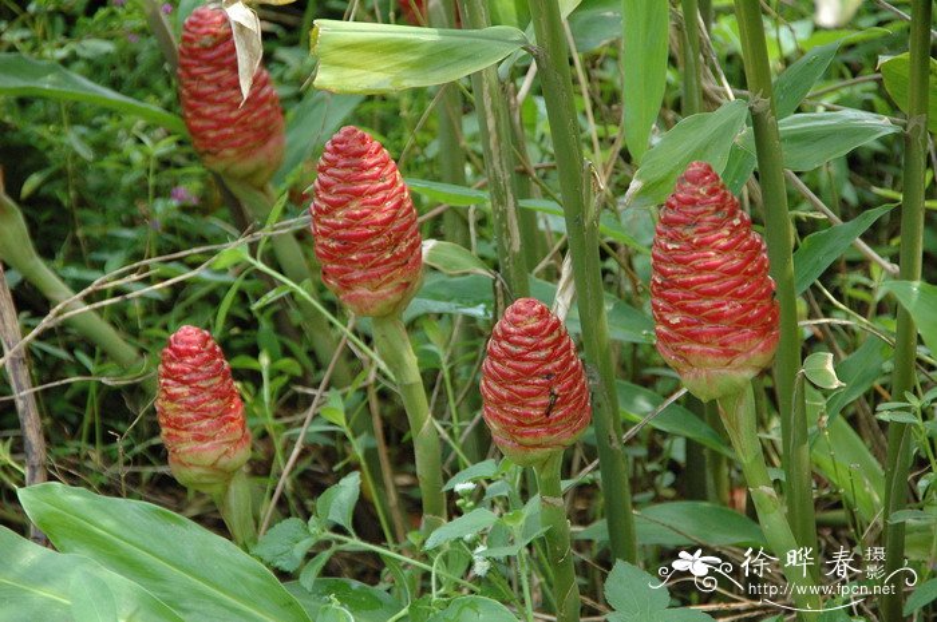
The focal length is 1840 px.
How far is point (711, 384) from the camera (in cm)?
77.9
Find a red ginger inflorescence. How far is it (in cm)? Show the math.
Location: (712, 288)
Endpoints: (694, 162), (726, 395)
Size in the image = sqrt((726 - 694)^2 + (395 - 162)^2) = 235 px
True size ≈ 9.7 cm
Distance from the camera = focal length * true size / size in the image = 1840 * 9.7 / 235 = 75.9 cm
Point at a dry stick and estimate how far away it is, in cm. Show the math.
Location: (303, 434)
Endpoints: (260, 533), (351, 321)
Size in the image = sqrt((351 - 260)^2 + (533 - 321)^2) = 231 px
True size ≈ 12.4 cm
Distance from the camera = focal length * true size / size in the image = 1840 * 12.4 / 231 = 98.8 cm
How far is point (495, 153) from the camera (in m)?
0.886
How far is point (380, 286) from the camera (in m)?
0.857
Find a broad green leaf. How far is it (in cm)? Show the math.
Location: (403, 55)
Endpoints: (320, 60), (526, 42)
Size in the image = sqrt((526 - 320)^2 + (60 - 42)^2) = 207 px
True size ≈ 8.9 cm
Distance from the camera = focal length * true size / size in the image = 1840 * 8.9 / 207 = 79.1 cm
